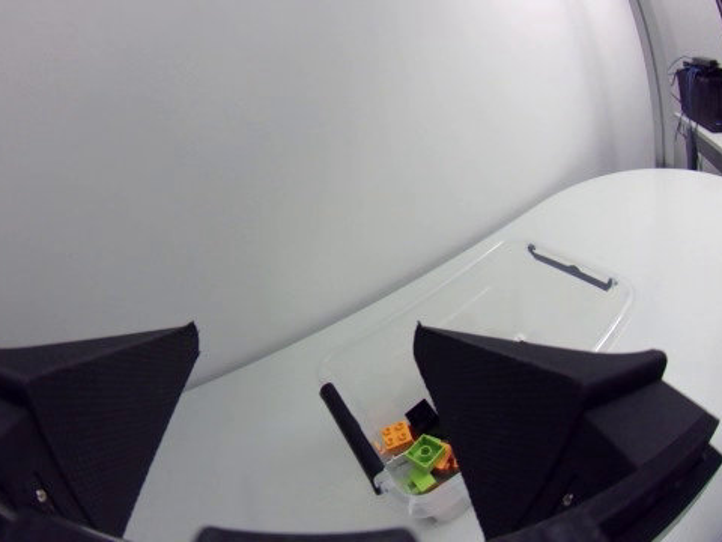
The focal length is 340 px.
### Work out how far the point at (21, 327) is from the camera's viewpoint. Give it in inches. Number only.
16.5

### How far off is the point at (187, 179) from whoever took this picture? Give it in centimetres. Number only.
46.5

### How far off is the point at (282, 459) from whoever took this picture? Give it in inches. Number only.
16.7

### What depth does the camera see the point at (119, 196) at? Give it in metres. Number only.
0.429

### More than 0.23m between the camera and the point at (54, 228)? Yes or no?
yes

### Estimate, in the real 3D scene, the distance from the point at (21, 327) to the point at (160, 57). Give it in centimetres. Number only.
59.1

